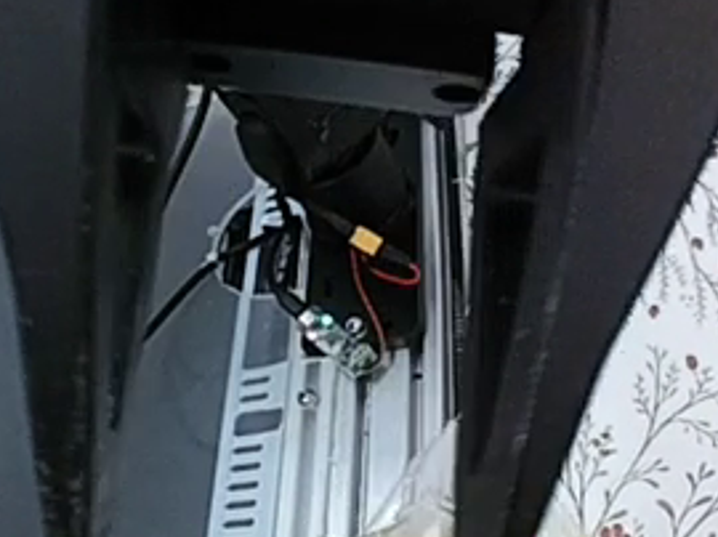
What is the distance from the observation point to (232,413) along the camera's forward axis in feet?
1.673

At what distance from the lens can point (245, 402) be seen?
51.1 centimetres

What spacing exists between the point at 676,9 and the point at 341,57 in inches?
2.26

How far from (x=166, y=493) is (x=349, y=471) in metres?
0.110

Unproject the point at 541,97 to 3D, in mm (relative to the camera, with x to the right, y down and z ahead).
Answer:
(23, -21, 109)

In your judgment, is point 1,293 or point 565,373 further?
point 1,293

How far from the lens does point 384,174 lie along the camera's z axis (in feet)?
1.672

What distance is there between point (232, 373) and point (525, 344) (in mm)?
442

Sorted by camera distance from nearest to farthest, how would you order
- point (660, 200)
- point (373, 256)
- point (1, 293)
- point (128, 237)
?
point (660, 200) < point (128, 237) < point (373, 256) < point (1, 293)

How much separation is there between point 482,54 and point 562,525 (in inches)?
12.57

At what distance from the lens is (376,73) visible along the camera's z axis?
135mm

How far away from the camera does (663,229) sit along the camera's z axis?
0.094 m

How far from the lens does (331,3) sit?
5.17 inches

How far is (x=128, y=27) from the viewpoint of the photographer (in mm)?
99

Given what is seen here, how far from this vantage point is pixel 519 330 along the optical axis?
101mm

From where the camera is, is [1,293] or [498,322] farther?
[1,293]

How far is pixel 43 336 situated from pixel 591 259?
5.9 cm

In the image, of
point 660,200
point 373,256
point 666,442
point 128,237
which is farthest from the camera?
point 373,256

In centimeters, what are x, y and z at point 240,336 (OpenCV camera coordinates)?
(-7.1, 4.1, 54.4)

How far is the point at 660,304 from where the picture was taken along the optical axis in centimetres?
45.3

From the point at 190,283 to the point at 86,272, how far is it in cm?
49.2

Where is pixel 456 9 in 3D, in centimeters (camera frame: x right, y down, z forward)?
(1.5, -3.8, 13.1)
